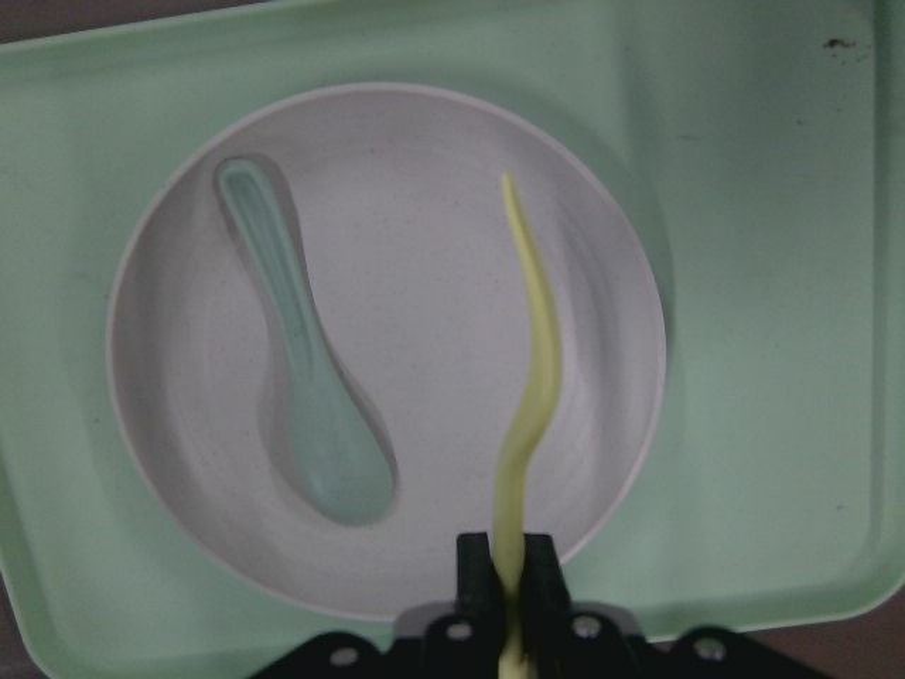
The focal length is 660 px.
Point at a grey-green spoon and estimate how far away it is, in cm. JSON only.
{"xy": [347, 480], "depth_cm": 25.6}
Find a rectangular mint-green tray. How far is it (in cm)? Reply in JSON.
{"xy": [740, 126], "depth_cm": 23.8}
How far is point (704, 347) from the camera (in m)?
0.256
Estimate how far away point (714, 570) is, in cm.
27.6
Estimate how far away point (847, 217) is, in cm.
24.6
